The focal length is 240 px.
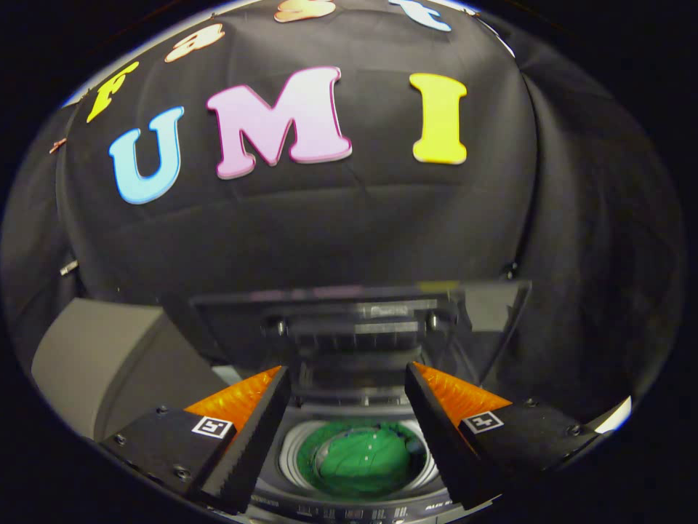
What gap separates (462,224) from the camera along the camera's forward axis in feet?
2.146

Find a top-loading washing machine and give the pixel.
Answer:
(349, 503)

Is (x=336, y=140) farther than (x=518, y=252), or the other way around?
(x=518, y=252)

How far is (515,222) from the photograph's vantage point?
0.653 metres

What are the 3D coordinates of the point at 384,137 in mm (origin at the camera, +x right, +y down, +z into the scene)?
(87, -360, 517)

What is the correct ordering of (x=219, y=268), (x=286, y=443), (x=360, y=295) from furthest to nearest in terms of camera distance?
1. (x=219, y=268)
2. (x=286, y=443)
3. (x=360, y=295)

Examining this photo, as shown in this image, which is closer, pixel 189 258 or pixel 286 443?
pixel 286 443

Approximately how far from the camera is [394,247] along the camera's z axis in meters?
0.677

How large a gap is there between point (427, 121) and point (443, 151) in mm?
104

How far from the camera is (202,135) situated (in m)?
0.461

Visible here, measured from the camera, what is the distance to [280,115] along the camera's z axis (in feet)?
1.530

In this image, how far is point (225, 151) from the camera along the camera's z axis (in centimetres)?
50.0

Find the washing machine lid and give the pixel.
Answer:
(360,320)

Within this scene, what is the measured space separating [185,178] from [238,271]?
368mm

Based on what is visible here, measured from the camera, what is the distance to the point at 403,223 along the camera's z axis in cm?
64.2

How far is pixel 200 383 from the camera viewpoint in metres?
0.264

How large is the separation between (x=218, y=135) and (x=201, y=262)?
1.454ft

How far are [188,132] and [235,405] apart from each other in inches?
28.67

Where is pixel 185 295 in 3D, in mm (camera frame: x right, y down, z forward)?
(-589, 130, 706)
